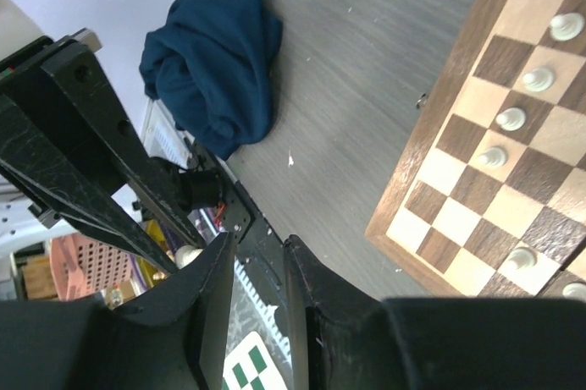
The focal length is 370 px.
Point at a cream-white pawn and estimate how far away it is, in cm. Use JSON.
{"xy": [494, 157], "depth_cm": 26.7}
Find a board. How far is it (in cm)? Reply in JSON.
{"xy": [476, 210], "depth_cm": 28.6}
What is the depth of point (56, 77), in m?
0.16
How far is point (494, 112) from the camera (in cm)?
26.8
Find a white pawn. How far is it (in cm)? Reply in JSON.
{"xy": [566, 24], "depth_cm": 22.4}
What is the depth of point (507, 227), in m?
0.27
